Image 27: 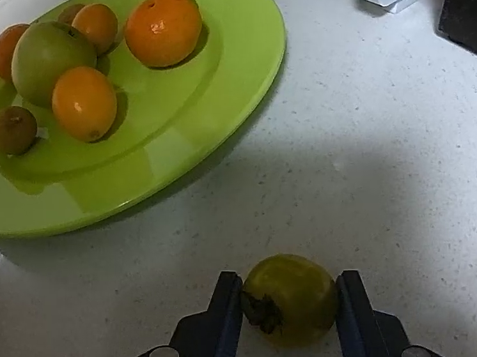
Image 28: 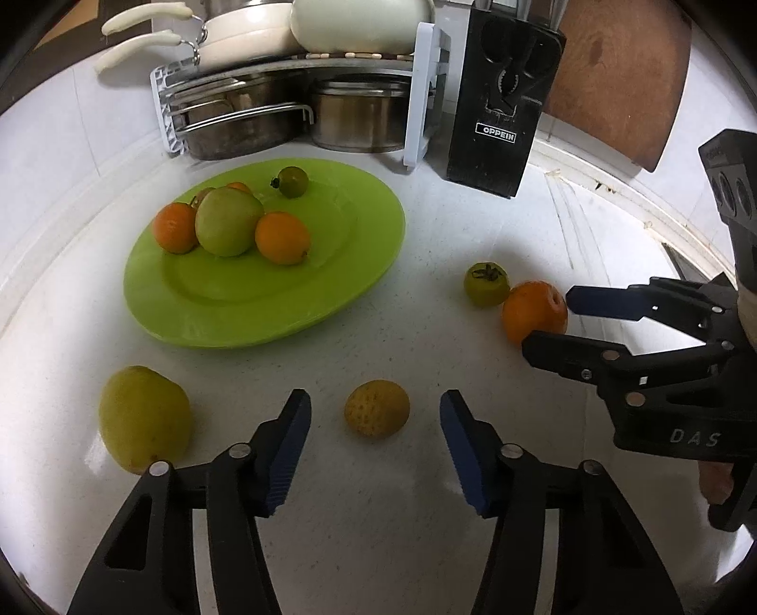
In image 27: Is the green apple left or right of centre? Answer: left
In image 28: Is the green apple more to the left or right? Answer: left
